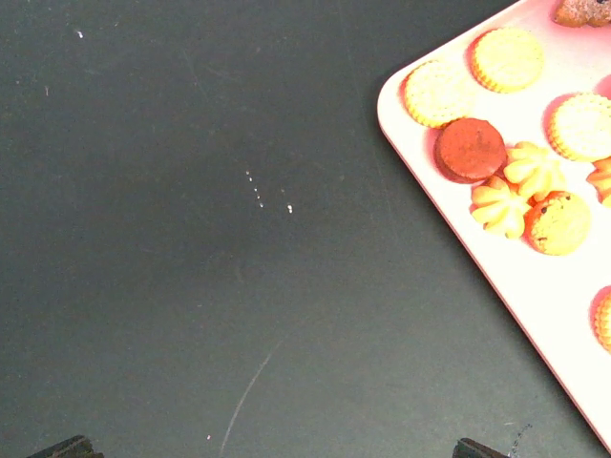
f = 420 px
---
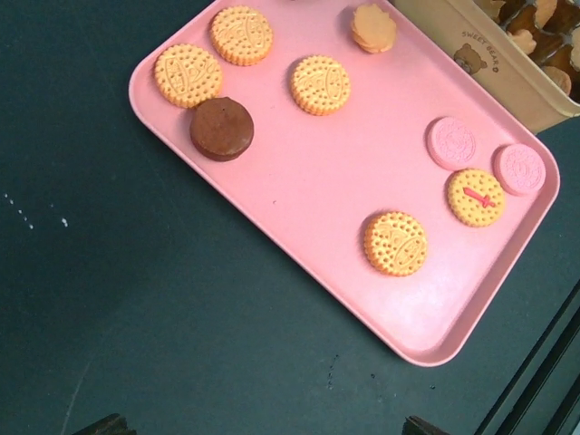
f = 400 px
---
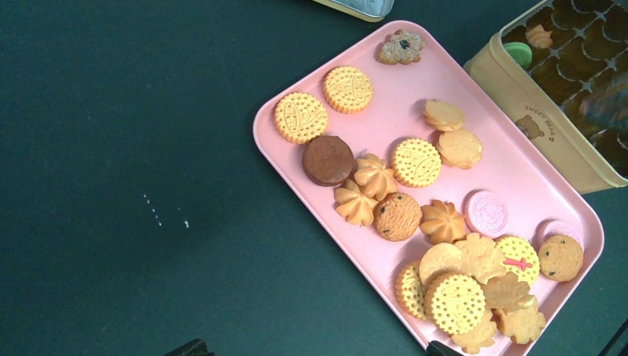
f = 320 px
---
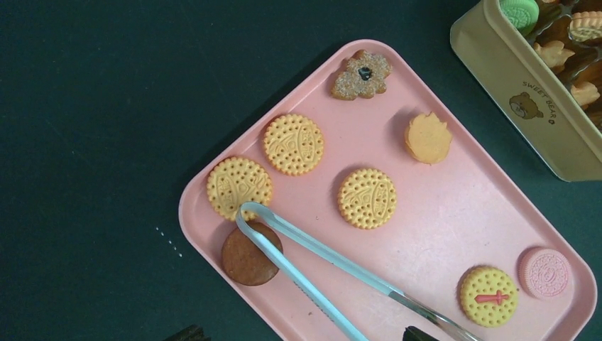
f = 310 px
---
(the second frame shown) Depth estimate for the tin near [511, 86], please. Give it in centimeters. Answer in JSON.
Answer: {"result_cm": 32.7}
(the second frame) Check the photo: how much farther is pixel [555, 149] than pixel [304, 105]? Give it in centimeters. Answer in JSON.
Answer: {"result_cm": 6.1}
